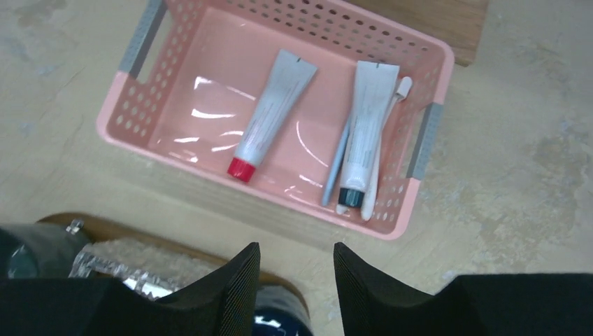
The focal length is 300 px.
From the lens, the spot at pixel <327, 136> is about 14 inches away.
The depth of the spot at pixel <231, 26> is 15 inches.
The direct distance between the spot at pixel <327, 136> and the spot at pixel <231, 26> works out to 7 inches.
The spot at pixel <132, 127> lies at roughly 12 inches from the camera.
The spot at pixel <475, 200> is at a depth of 15 inches.
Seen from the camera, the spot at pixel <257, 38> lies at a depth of 15 inches.
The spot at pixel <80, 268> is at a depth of 9 inches.
